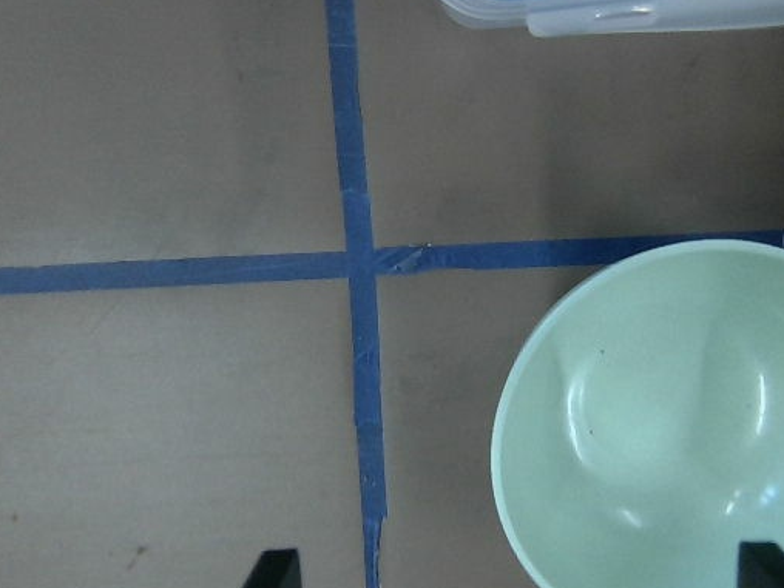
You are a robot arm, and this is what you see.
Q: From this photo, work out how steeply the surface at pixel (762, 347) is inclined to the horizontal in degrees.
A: 43
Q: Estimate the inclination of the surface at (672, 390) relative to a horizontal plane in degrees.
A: 4
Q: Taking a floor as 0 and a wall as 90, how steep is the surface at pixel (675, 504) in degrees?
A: 32
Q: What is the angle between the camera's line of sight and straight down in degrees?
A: 11
